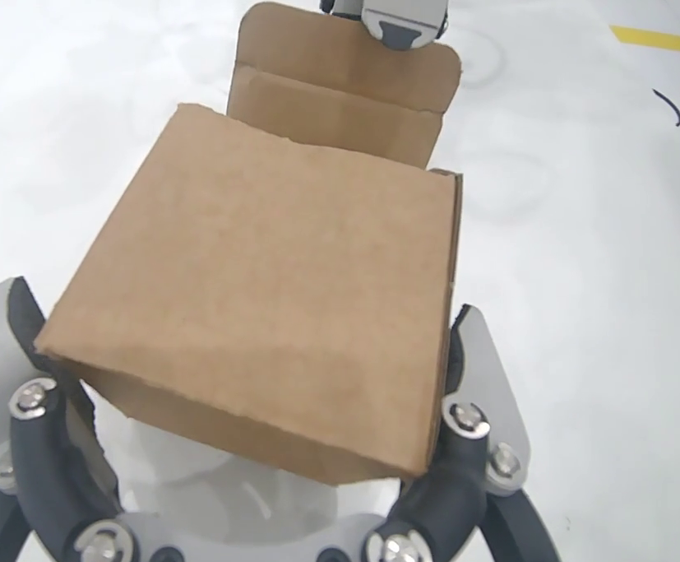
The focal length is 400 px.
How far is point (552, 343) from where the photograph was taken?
0.193 metres

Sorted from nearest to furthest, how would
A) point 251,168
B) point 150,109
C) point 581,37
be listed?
point 251,168
point 150,109
point 581,37

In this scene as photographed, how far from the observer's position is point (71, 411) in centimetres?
6.8

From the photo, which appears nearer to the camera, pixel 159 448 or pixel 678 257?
pixel 159 448

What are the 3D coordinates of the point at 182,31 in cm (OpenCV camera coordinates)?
(-10.0, -16.4, 24.1)

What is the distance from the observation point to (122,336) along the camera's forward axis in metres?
0.071

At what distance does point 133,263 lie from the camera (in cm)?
7.9

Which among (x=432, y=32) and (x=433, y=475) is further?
(x=432, y=32)

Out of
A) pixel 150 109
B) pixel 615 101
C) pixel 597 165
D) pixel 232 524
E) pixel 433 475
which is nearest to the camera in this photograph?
pixel 433 475

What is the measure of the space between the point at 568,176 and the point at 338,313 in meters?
0.221

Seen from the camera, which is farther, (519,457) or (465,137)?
(465,137)

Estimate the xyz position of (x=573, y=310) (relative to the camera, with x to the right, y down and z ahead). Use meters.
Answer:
(0.108, 0.014, 0.204)

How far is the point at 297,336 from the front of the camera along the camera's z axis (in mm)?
78

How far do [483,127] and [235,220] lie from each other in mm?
212

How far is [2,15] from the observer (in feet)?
0.716

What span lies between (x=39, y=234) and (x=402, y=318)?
6.63 inches

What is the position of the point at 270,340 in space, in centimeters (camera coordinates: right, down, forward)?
(-1.3, 1.2, 7.7)

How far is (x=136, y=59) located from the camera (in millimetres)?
222

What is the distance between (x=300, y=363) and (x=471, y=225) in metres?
0.165

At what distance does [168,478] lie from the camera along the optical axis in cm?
12.9

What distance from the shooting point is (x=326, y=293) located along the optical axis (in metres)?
0.086

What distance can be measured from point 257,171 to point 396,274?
0.043 metres
